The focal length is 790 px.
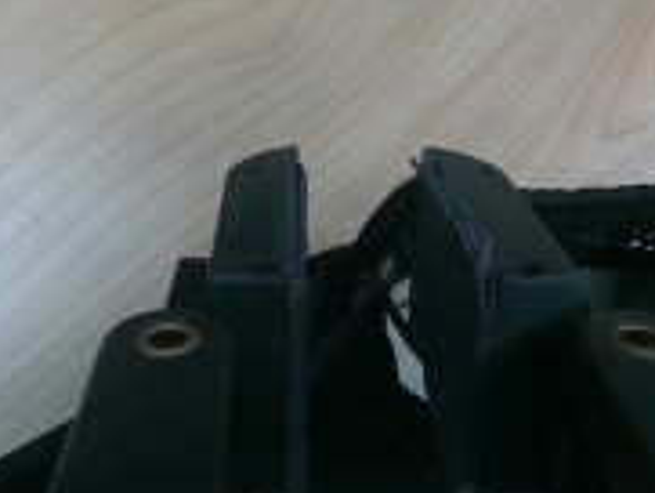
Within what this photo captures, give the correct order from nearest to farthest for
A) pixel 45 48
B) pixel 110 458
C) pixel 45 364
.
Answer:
pixel 110 458
pixel 45 364
pixel 45 48

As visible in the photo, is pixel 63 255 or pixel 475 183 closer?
pixel 475 183

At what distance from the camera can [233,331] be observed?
0.080m

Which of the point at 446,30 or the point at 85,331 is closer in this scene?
the point at 85,331

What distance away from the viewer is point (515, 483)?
0.276 ft

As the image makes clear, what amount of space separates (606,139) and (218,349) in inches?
8.11

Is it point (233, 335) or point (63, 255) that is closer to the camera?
point (233, 335)

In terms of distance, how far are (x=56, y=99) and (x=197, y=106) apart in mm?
43

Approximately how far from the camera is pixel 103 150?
22.9cm

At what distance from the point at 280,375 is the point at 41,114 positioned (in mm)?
178

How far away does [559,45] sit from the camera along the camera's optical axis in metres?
0.257

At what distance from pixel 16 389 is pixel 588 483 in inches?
6.76

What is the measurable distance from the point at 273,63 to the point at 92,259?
0.082 m

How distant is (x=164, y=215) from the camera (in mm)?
226

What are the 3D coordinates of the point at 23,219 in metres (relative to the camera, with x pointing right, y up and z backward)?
(-0.087, 0.008, -0.221)

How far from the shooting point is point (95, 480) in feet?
0.188

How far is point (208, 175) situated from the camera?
0.757 ft

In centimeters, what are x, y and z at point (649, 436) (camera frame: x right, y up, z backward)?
(2.5, -1.4, -6.3)

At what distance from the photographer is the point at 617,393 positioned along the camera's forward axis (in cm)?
6.8

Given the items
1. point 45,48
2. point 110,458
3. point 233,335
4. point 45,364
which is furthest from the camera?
point 45,48

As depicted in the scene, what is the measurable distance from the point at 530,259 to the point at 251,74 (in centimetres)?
17.4

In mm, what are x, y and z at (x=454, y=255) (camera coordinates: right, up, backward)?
(14, -1, -89)

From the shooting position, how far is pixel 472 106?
247mm
